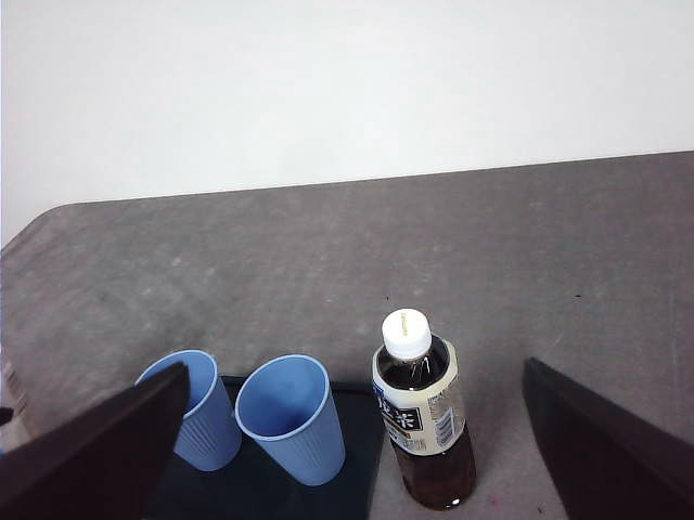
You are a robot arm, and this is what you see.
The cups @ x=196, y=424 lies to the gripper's left.
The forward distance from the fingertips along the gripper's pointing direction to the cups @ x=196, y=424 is 9.8 in.
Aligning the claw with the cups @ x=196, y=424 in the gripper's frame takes 5.6 in to the left and 8.8 in down.
